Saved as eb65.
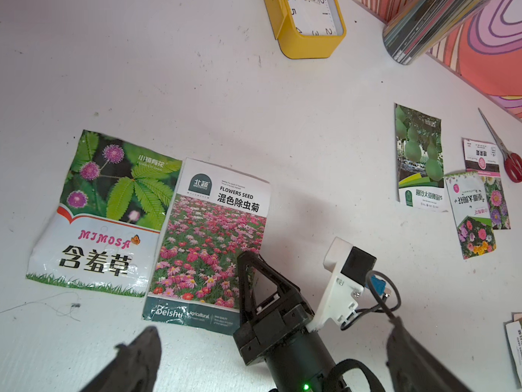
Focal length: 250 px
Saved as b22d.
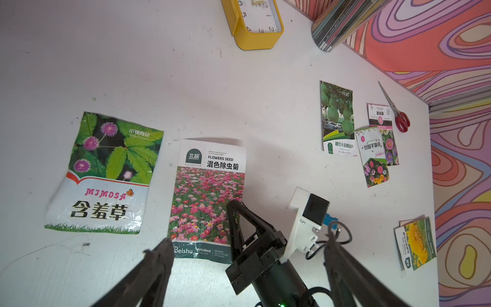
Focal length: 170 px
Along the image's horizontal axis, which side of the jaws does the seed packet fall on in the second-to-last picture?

left

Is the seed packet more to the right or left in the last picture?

left

